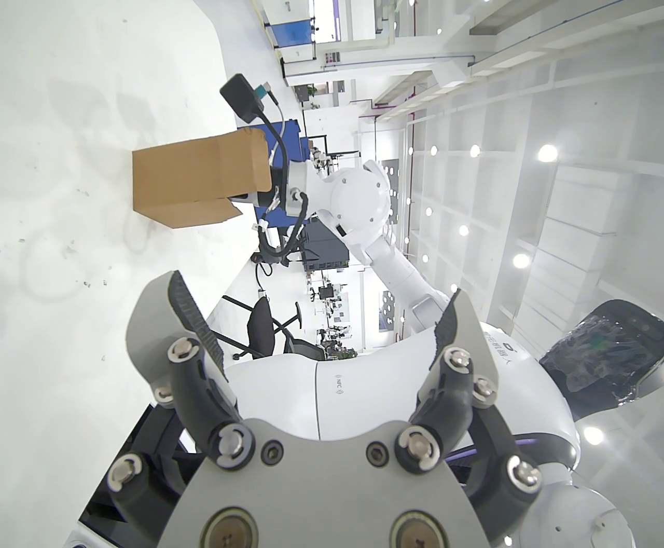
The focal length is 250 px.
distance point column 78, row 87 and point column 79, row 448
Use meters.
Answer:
Around 0.35m
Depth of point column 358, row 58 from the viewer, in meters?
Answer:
Around 4.58m
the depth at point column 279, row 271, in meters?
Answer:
Around 3.97m
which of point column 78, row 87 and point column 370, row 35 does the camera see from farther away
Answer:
Point column 370, row 35
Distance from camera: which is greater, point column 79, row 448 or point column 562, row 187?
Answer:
Point column 562, row 187
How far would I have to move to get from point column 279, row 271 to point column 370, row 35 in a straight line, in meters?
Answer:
Around 4.83m
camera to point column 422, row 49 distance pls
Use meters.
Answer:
Around 4.16m
